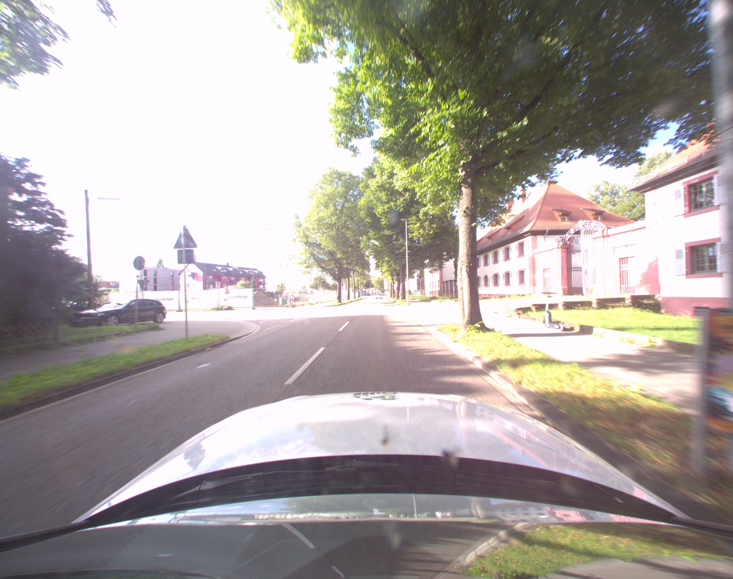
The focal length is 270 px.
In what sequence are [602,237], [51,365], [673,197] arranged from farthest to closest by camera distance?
[602,237] > [673,197] > [51,365]

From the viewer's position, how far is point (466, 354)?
6.13 metres

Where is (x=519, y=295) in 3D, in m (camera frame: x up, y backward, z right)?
(-0.71, -26.27, 14.13)

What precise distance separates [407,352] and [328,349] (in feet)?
6.77

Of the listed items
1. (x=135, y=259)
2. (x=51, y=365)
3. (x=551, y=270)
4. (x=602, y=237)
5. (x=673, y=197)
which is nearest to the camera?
(x=51, y=365)

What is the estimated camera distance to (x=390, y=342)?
7.83m

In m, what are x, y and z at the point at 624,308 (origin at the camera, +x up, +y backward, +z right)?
(-0.99, -13.70, 12.63)

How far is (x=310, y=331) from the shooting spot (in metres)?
10.6

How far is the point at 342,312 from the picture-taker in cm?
1969

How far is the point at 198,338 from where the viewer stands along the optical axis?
8.72 m

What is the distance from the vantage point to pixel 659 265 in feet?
48.6

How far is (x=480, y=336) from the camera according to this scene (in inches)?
287

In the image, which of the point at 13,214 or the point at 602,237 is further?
the point at 602,237

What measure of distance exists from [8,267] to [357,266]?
156ft

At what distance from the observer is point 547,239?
26.9 m

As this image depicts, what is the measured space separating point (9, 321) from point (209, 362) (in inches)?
290

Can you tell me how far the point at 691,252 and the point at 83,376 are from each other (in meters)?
22.7

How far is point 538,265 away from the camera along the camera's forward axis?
87.2 ft

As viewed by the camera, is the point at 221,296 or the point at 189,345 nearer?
the point at 189,345

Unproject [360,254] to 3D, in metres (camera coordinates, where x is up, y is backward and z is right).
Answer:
(6.03, -50.29, -2.08)

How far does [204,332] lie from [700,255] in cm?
2303

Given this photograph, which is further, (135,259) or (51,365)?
(135,259)

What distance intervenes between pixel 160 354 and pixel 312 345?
3653 millimetres
